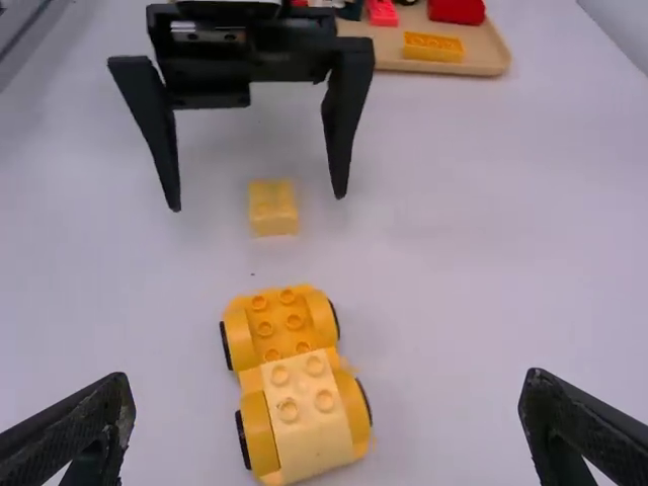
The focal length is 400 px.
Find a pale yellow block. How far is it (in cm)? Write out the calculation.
Position in the image: (309, 420)
Opposite edges: (271, 423), (343, 407)
Size in the image = √((343 - 271)² + (423 - 407)²) = 74 px
Actual size ≈ 3.1 cm
Distance from the camera = focal length · actual size / size in the image = 400 · 3.1 / 74 = 16.8 cm
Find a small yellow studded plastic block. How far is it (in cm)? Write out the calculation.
Position in the image: (273, 207)
Opposite edges: (273, 179), (273, 235)
Size in the image = 235 - 179 = 56 px
Actual size ≈ 4.0 cm
Distance from the camera = focal length · actual size / size in the image = 400 · 4.0 / 56 = 28.6 cm
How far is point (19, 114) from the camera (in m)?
0.326
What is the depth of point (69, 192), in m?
0.281
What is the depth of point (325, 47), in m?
0.213
